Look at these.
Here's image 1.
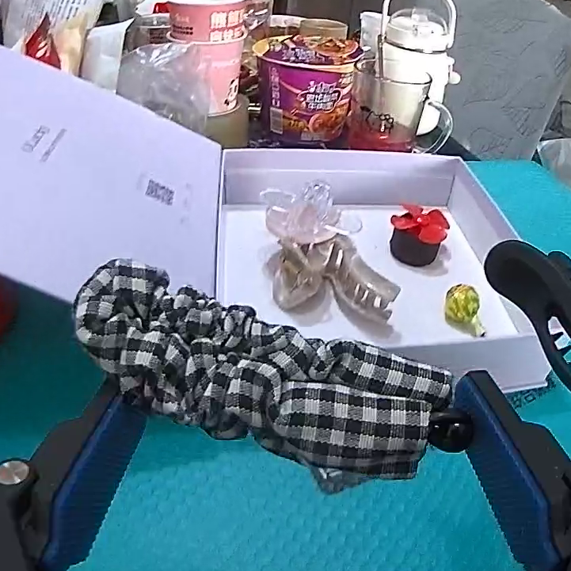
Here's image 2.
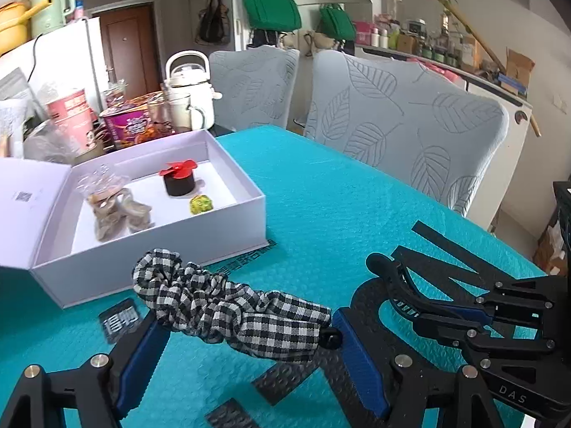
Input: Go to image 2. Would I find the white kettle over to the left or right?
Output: left
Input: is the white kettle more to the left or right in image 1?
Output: right
